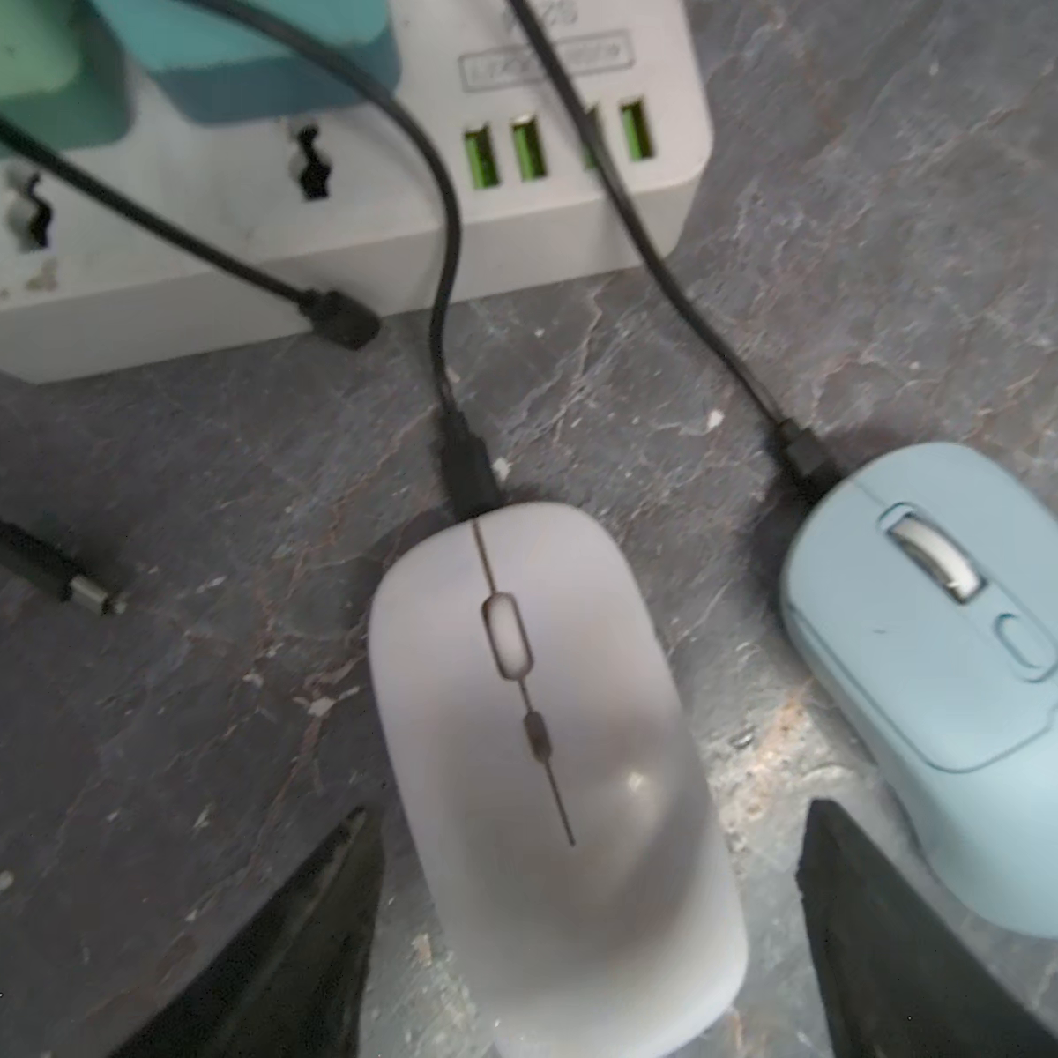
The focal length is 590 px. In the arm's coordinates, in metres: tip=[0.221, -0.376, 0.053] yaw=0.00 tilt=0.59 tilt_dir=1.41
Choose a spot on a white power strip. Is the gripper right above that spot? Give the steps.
White power strip: pixel (282, 210)
Spot straight below the gripper: (579, 812)
Error right in the picture ≈ -0.054 m
Error up in the picture ≈ 0.103 m
Picture right, in the arm's axes = (cos(yaw), sin(yaw)) = (cos(0.00), sin(0.00)) = (1.000, 0.000)
Picture up, in the arm's axes = (-sin(yaw), cos(yaw)) = (0.000, 1.000)
Move = error right · picture right + error up · picture up = -0.054 · (1.000, 0.000) + 0.103 · (0.000, 1.000) = (-0.054, 0.103) m
Target = tip + move = (0.221, -0.376) + (-0.054, 0.103) = (0.167, -0.273) m
Length of the move = √((-0.054)² + 0.103²) = 0.116 m
Lined up (within 0.02 m)? 0.116 ≥ 0.02, so no
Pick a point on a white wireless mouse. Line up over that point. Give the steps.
White wireless mouse: pixel (538, 733)
Spot straight below the gripper: (579, 812)
Error right in the picture ≈ -0.007 m
Error up in the picture ≈ 0.013 m
Picture right, in the arm's axes = (cos(yaw), sin(yaw)) = (cos(0.00), sin(0.00)) = (1.000, 0.000)
Picture up, in the arm's axes = (-sin(yaw), cos(yaw)) = (0.000, 1.000)
Move = error right · picture right + error up · picture up = -0.007 · (1.000, 0.000) + 0.013 · (0.000, 1.000) = (-0.007, 0.013) m
Target = tip + move = (0.221, -0.376) + (-0.007, 0.013) = (0.214, -0.363) m
Length of the move = √((-0.007)² + 0.013²) = 0.015 m
Lined up to begin with (within 0.02 m)? 0.015 < 0.02, so yes
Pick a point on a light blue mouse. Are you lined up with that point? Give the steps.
Light blue mouse: pixel (987, 686)
Spot straight below the gripper: (579, 812)
Error right in the picture ≈ 0.077 m
Error up in the picture ≈ 0.021 m
Picture right, in the arm's axes = (cos(yaw), sin(yaw)) = (cos(0.00), sin(0.00)) = (1.000, 0.000)
Picture up, in the arm's axes = (-sin(yaw), cos(yaw)) = (0.000, 1.000)
Move = error right · picture right + error up · picture up = 0.077 · (1.000, 0.000) + 0.021 · (0.000, 1.000) = (0.077, 0.021) m
Target = tip + move = (0.221, -0.376) + (0.077, 0.021) = (0.298, -0.355) m
Length of the move = √(0.077² + 0.021²) = 0.080 m
Lined up (within 0.02 m)? 0.080 ≥ 0.02, so no
